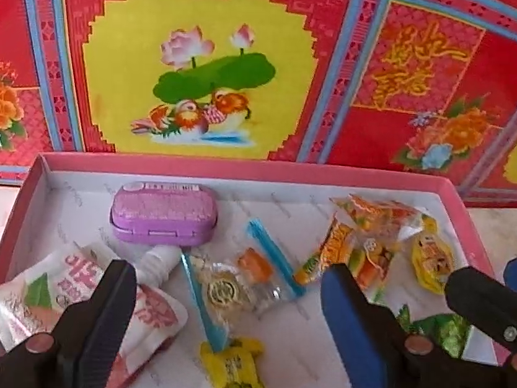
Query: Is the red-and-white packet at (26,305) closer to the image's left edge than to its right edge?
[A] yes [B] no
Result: [A]
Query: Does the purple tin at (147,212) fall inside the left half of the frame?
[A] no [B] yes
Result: [B]
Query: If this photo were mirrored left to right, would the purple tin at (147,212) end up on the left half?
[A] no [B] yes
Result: [A]
